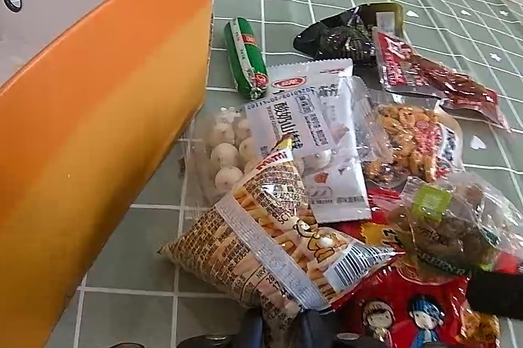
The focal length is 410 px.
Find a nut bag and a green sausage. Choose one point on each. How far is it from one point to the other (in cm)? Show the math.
Nut bag: at (415, 143), depth: about 23.8 cm
Green sausage: at (246, 58), depth: about 25.6 cm
Difference in the image plane: about 12.3 cm
Depth difference = 25.6 - 23.8 = 1.8 cm
Total distance = sqrt(difference in the image plane^2 + depth difference^2) = sqrt(12.3^2 + 1.8^2) = 12.4 cm
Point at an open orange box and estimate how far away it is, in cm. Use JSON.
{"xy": [29, 164], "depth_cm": 11.2}
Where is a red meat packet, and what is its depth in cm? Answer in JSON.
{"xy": [437, 80], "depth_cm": 28.0}
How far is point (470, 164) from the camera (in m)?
0.275
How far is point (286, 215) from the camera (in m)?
0.150
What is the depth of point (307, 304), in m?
0.137
